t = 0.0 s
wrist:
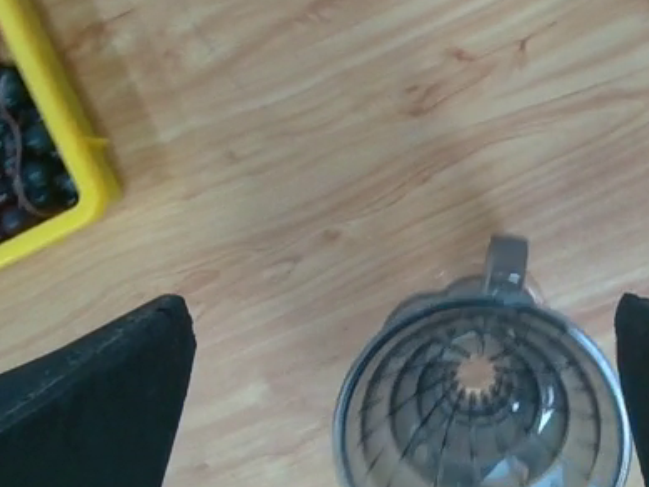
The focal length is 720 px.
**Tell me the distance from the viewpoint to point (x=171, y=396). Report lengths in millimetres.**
142 mm

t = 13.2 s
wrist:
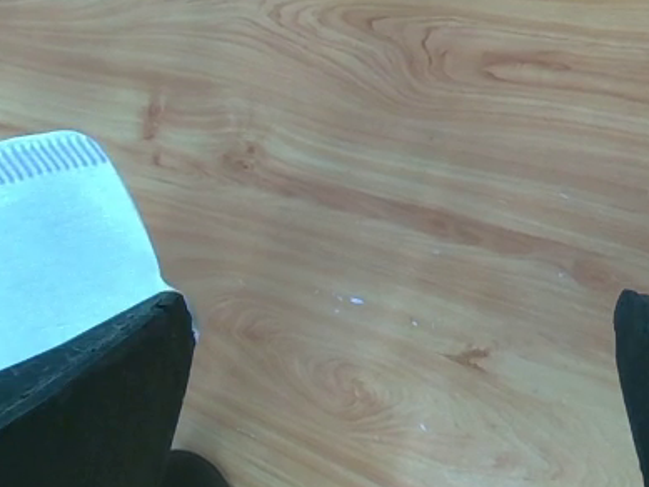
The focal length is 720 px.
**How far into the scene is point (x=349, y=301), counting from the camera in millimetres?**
408 mm

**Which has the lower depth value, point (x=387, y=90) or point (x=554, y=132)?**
point (x=554, y=132)

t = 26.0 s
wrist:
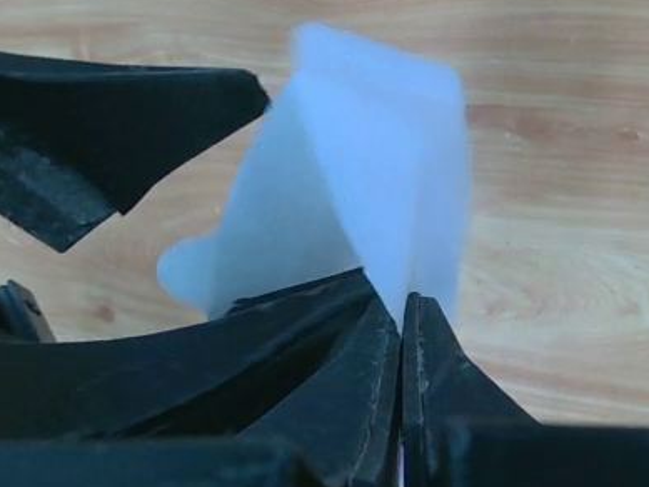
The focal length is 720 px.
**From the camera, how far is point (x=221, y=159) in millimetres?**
470 mm

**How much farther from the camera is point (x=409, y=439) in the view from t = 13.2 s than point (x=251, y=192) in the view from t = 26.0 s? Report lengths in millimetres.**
225 mm

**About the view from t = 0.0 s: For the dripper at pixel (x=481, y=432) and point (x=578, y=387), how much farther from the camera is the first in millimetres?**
44 mm

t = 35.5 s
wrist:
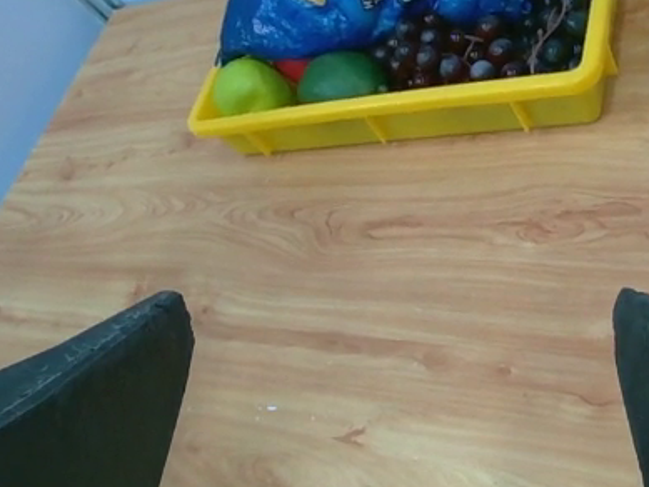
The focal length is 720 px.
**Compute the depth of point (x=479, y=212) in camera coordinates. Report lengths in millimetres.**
508 mm

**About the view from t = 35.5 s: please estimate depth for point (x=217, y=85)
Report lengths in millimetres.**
647 mm

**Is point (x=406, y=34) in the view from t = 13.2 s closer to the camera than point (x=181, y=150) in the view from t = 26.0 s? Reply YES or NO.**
NO

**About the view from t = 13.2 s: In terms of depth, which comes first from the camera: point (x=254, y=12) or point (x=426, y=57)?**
point (x=426, y=57)

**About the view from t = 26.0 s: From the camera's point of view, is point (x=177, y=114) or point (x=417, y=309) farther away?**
point (x=177, y=114)

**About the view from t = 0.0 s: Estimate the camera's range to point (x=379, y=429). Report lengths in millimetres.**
270 mm

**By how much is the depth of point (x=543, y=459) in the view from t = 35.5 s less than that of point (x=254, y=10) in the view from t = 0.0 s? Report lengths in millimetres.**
70 mm

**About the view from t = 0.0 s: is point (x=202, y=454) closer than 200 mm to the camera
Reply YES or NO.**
NO

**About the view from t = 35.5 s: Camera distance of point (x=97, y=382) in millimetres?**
110 mm

